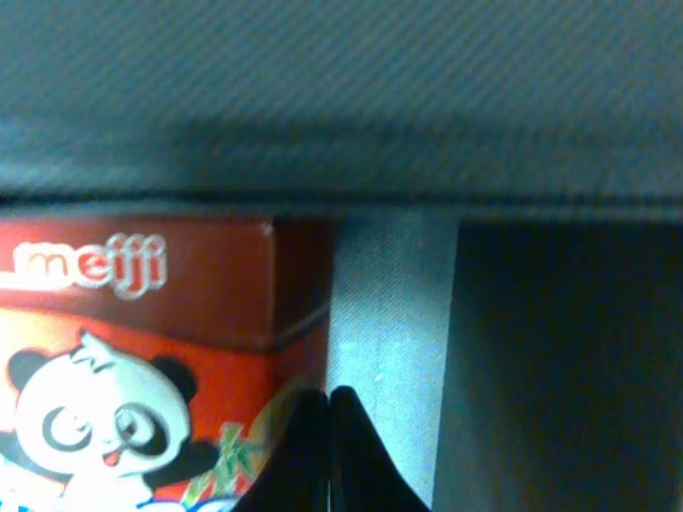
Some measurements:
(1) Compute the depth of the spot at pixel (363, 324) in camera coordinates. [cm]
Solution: Around 13.2 cm.
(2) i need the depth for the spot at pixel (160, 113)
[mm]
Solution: Estimated at 65 mm.
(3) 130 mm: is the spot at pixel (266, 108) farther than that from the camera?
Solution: No.
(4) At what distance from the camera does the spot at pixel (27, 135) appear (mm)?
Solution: Maybe 63 mm.
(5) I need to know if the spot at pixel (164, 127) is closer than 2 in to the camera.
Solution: No.
